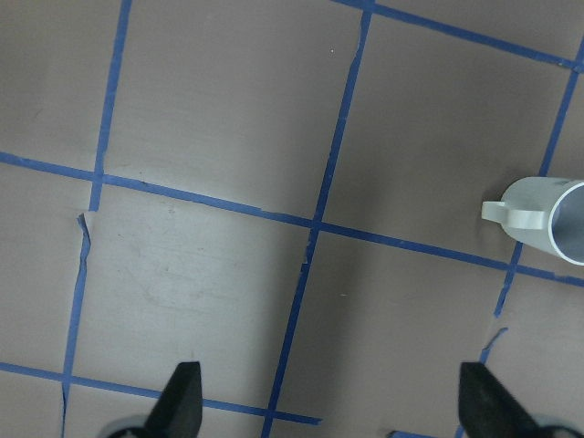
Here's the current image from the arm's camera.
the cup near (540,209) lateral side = Right.
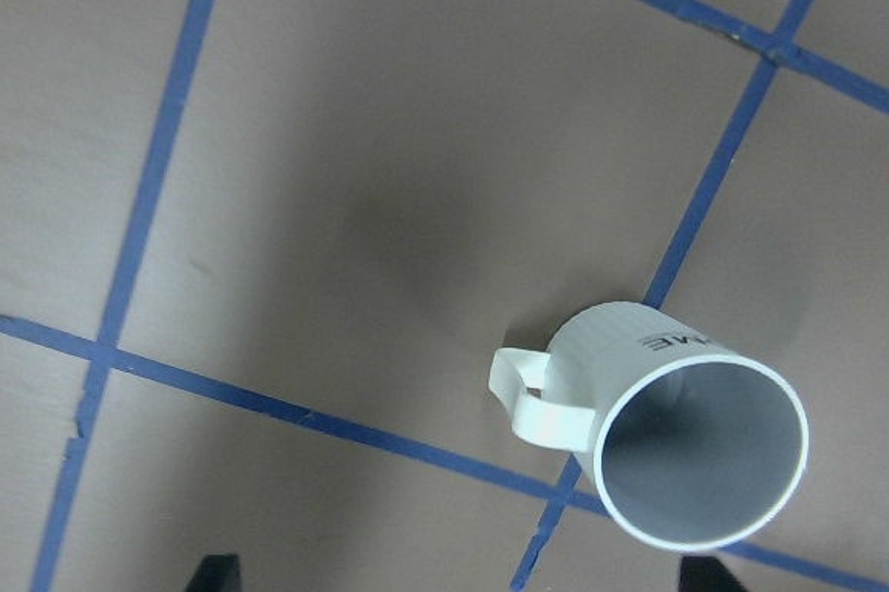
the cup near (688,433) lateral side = Right.
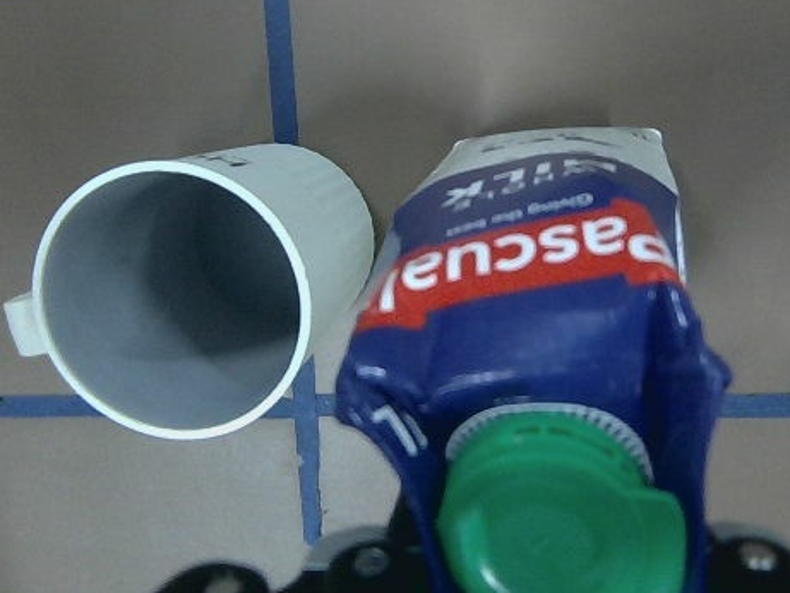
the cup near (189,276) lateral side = Left.
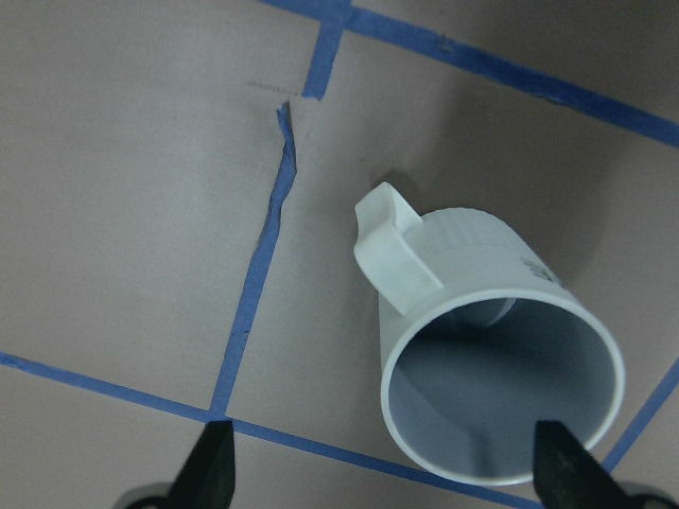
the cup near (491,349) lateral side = Right.
